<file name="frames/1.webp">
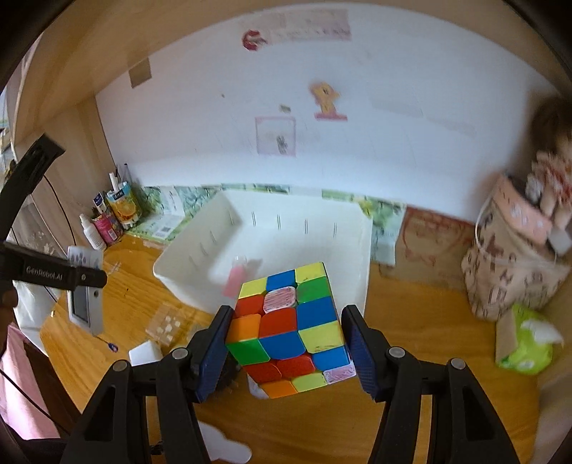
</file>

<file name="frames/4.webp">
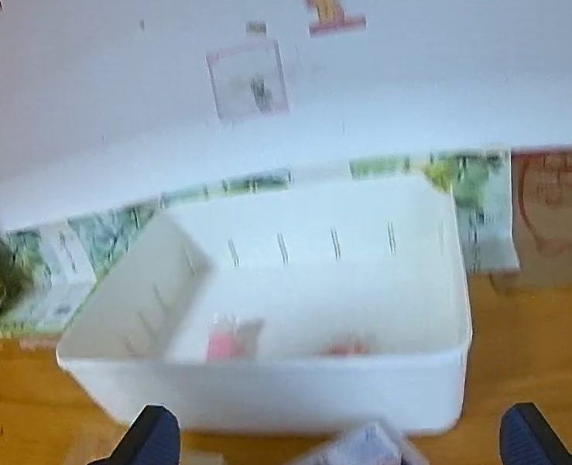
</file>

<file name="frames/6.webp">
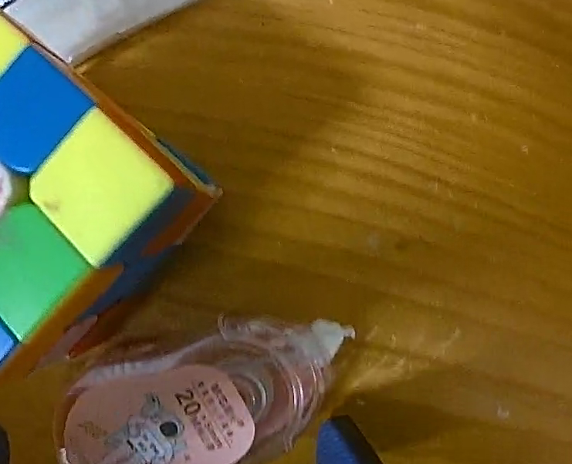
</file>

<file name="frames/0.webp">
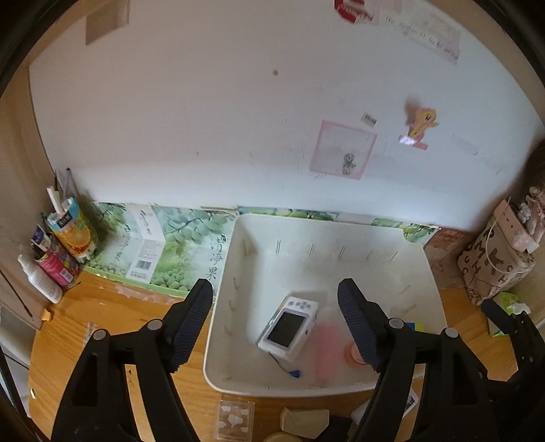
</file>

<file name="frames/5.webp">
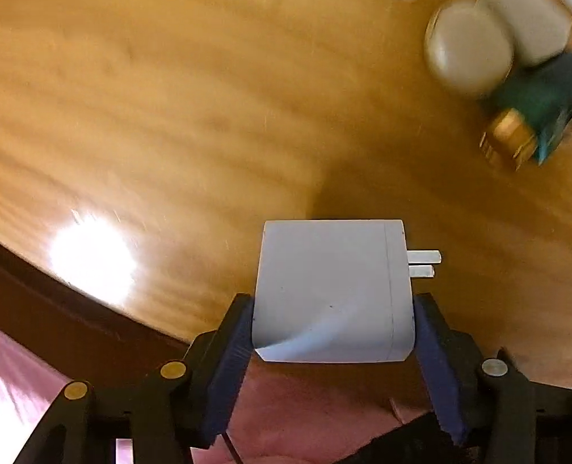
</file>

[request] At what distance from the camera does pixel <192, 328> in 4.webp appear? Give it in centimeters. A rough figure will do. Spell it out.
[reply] forty-six centimetres
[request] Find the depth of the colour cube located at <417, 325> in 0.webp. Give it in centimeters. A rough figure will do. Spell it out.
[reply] twenty-two centimetres
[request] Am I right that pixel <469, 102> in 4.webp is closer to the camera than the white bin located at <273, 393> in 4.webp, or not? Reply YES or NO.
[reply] NO
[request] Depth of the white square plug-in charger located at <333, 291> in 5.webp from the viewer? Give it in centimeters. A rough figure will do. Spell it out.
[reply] twelve centimetres
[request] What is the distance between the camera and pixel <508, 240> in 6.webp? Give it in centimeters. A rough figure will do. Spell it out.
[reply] twelve centimetres
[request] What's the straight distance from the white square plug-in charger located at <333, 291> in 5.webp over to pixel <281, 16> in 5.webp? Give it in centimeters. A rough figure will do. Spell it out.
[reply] thirteen centimetres
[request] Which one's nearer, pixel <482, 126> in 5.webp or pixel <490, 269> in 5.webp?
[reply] pixel <482, 126> in 5.webp
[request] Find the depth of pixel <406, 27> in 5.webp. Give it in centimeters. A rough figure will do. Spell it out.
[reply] fifteen centimetres
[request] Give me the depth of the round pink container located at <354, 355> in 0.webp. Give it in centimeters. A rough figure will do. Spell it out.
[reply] twenty-three centimetres
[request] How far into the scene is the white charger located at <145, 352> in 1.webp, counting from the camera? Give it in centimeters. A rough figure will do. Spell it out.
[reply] twenty-five centimetres
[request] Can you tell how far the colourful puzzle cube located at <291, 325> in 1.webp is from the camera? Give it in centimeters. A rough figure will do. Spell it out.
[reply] ten centimetres
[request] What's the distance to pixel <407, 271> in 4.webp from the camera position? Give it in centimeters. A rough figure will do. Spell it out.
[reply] forty-four centimetres
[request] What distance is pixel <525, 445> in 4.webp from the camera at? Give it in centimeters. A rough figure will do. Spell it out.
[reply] nine centimetres
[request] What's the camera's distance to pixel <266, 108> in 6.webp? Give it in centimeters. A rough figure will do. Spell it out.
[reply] twelve centimetres
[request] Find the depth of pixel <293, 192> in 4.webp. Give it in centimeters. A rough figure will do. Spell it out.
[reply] forty-seven centimetres
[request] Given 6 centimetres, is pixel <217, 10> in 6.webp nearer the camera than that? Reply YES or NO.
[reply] NO
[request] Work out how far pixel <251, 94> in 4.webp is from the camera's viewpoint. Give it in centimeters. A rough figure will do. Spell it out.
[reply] forty-three centimetres
